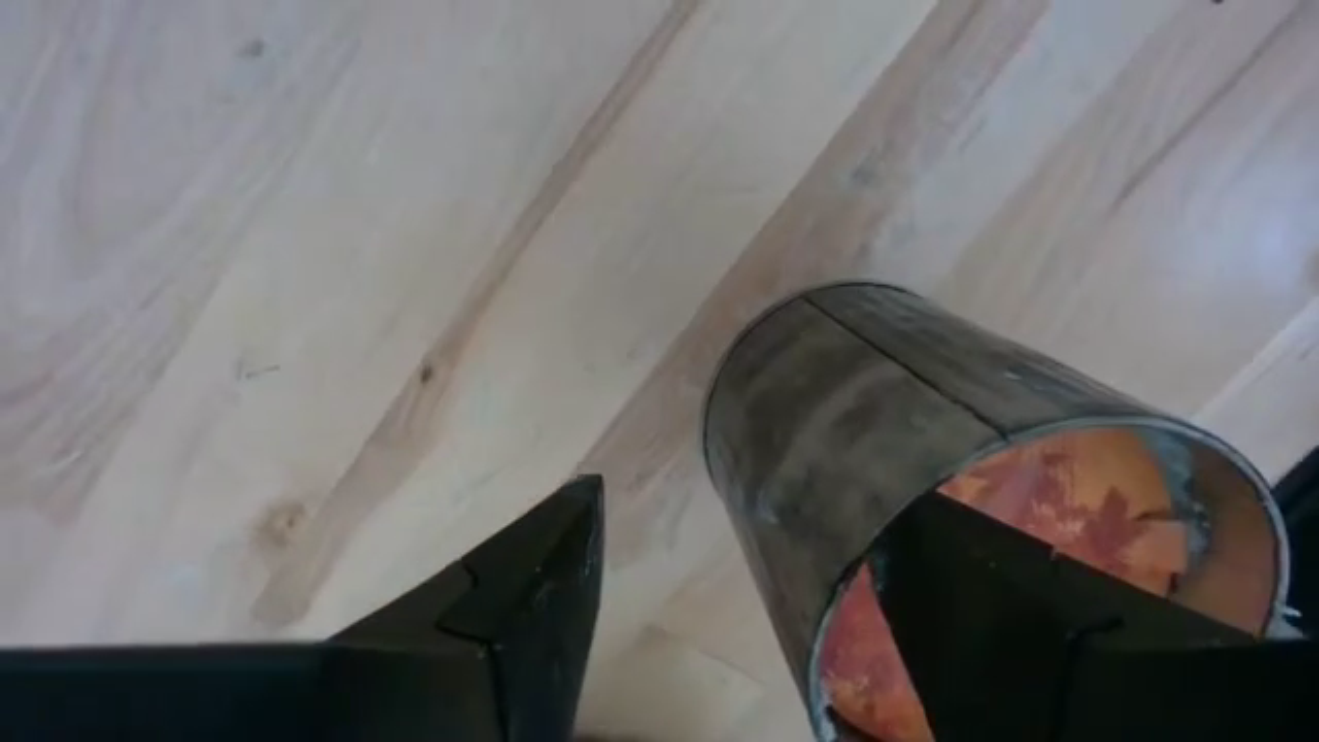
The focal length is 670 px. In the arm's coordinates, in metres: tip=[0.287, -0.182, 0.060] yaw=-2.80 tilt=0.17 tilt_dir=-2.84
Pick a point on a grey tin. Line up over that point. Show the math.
Grey tin: at (866, 392)
Spot straight below the gripper: (663, 367)
Gap right in the picture ≈ 0.026 m
Gap up in the picture ≈ 0.013 m (measured in the arm's xy plane; from this camera angle, the point appears below the landing spot)
Picture right, in the arm's axes = (cos(yaw), sin(yaw)) = (cos(-2.80), sin(-2.80)) = (-0.942, -0.335)
Picture up, in the arm's axes = (-sin(yaw), cos(yaw)) = (0.335, -0.942)
Move = gap right × picture right + gap up × picture up = 0.026 × (-0.942, -0.335) + 0.013 × (0.335, -0.942) = (-0.020, -0.021) m
Goal = tip + move = (0.287, -0.182) + (-0.020, -0.021) = (0.267, -0.203) m
Distance to move = √((-0.020)² + (-0.021)²) = 0.029 m
Lined up already (within 0.02 m)? 0.029 ≥ 0.02, so no
